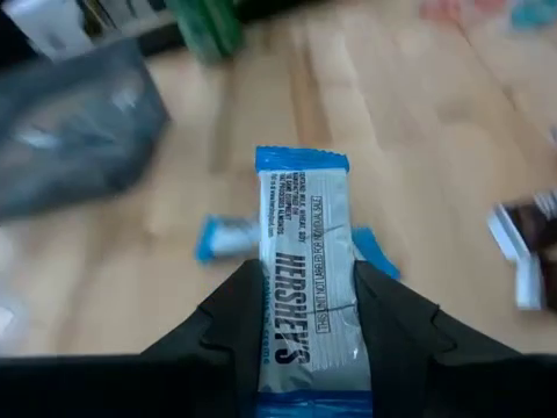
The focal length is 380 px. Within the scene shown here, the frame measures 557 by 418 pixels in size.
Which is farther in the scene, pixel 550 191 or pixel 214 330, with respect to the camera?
pixel 550 191

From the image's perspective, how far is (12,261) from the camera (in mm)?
301

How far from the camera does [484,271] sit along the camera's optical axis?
177 mm

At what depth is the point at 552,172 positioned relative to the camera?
0.660 feet

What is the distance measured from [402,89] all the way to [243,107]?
5.49 inches

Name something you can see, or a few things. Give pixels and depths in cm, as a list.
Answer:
- blue-and-white wrapped candy (299, 249): 10.5 cm

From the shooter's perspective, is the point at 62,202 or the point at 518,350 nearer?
the point at 518,350

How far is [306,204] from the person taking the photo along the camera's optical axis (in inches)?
4.50

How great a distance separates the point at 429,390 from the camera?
0.065 meters

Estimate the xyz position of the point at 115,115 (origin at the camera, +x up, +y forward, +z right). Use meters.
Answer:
(0.072, 0.289, -0.126)

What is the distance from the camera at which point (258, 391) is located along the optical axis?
83 millimetres

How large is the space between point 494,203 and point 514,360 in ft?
0.580

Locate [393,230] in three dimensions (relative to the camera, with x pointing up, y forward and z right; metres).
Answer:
(-0.012, 0.208, 0.063)

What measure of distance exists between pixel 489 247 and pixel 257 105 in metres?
0.230

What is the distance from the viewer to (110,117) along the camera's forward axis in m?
0.284

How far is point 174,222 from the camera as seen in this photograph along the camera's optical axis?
0.270 metres

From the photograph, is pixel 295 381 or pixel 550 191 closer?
pixel 295 381

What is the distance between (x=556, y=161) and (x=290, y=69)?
9.52 inches
